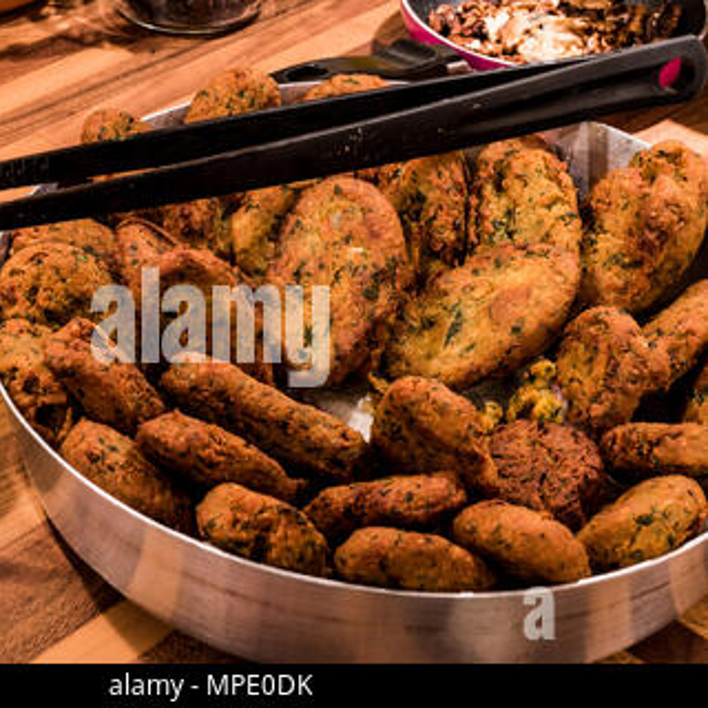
**Question:** Tell me how wide the golden brown fritter at pixel (346, 264) is. Give it in centimetres. Tell me briefly.
**Answer:** Close to 5.4 cm.

**Question:** I want to know how far the golden brown fritter at pixel (346, 264) is from the camera. Give it in centimetres. Tell me briefly.
**Answer:** Maybe 58.7 cm.

**Question:** Tell me how far into the scene the black handled tongs at pixel (337, 131) sits, measured from the camera. Give it in centimetres. Tell me briefly.
**Answer:** About 54.8 cm.

